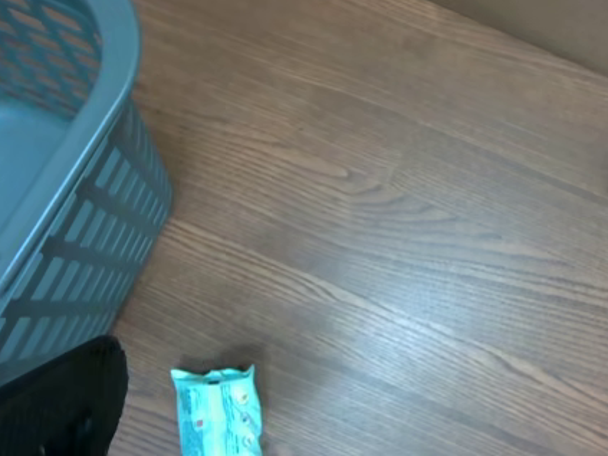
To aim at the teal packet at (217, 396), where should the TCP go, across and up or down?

Shift it 13.2 centimeters left and 26.5 centimeters down.

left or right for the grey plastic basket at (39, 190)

Should be left.

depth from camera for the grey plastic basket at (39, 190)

It's roughly 21.4 centimeters from the lens.

